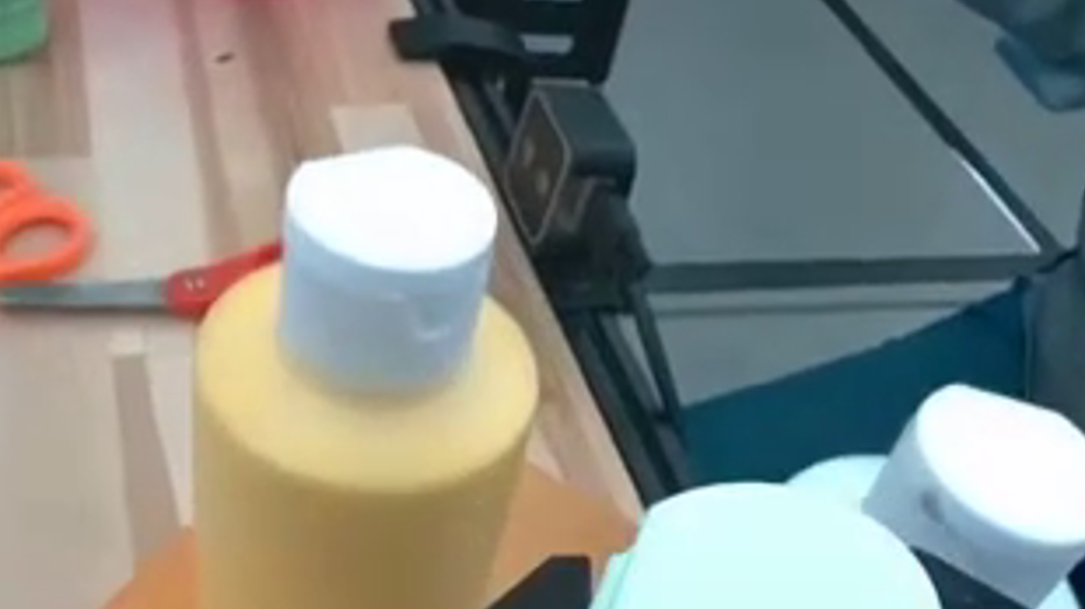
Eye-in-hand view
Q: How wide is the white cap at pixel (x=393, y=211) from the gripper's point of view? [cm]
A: 2.6 cm or so.
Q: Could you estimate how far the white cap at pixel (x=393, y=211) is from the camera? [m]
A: Looks like 0.144 m.
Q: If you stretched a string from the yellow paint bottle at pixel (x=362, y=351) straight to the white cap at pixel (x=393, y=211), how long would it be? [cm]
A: Roughly 1.9 cm in a straight line.
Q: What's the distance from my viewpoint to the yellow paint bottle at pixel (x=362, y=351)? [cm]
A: That's 14.7 cm.
